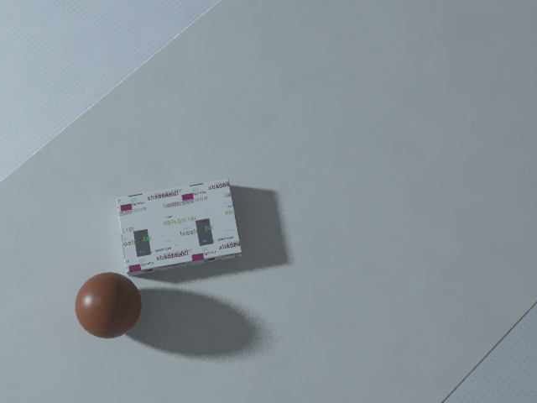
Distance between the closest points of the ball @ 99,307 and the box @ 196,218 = 0.6cm
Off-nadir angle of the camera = 16°
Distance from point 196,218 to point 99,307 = 14.1cm
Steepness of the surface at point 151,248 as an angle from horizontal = 0°
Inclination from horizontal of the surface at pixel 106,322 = 39°
